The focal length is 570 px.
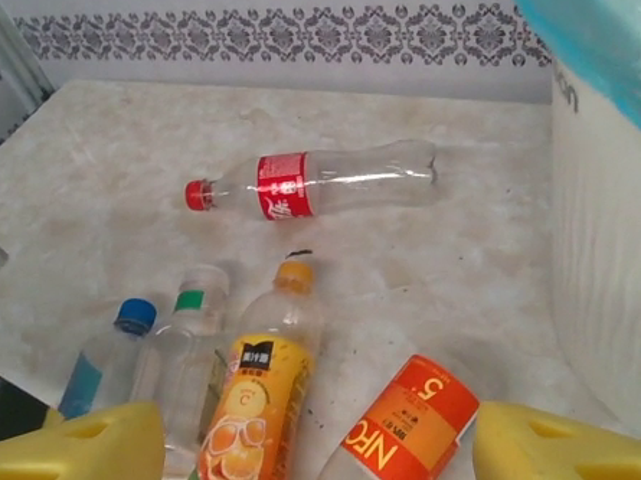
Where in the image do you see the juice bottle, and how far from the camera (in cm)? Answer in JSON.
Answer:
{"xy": [247, 433], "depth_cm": 35.9}

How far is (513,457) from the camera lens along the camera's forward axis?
78 millimetres

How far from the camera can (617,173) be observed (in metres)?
0.229

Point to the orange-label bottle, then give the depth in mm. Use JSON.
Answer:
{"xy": [395, 449], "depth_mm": 335}

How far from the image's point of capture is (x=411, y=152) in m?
0.506

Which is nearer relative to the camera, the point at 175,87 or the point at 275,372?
the point at 275,372

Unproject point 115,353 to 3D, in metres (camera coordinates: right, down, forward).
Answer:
(-0.164, 0.091, 0.456)

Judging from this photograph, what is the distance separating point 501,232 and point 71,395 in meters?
0.372

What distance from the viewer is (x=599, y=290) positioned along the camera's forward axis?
0.301 metres

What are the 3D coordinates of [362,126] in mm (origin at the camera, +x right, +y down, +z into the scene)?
(46, -127, 630)

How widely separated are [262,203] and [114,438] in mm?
451

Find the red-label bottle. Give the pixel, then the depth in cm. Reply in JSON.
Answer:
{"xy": [316, 179], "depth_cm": 51.4}

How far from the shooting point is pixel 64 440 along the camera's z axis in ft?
0.252

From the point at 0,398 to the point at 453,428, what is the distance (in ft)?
0.815

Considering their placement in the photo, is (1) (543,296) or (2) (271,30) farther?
(2) (271,30)

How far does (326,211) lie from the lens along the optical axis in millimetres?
541

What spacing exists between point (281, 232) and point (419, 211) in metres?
0.133

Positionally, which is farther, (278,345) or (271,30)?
(271,30)

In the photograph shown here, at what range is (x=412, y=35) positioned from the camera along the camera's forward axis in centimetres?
59.9

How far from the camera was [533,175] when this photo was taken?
1.732 feet
